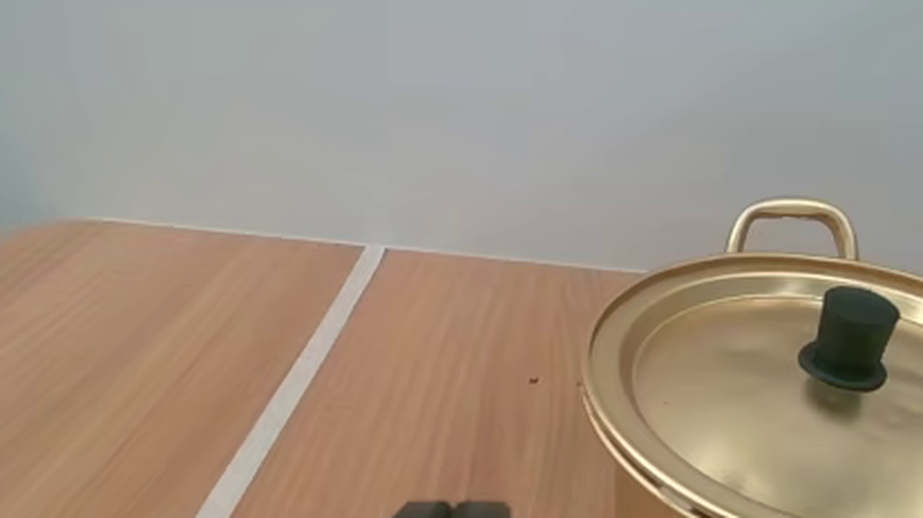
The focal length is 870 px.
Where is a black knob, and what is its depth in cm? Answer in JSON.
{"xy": [857, 318], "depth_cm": 26.2}
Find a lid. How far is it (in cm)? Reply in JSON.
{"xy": [752, 400], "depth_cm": 26.6}
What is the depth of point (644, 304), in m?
0.317
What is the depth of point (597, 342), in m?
0.293
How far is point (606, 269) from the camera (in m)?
0.499
